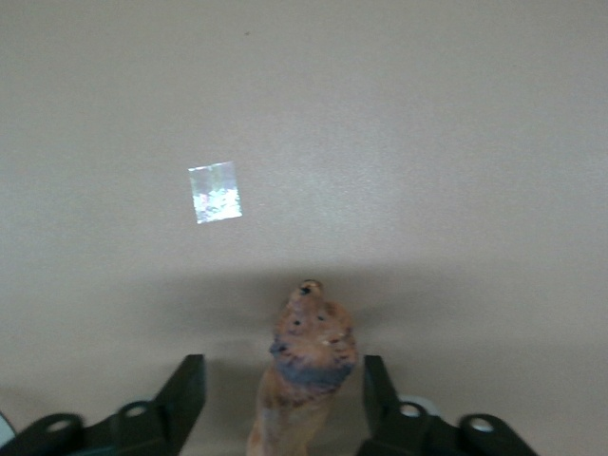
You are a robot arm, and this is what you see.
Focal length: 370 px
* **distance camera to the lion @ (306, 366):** 13.4 cm
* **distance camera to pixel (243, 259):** 19.1 cm
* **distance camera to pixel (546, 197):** 18.9 cm
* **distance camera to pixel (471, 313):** 18.9 cm
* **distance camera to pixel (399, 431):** 10.0 cm
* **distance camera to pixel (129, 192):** 19.2 cm
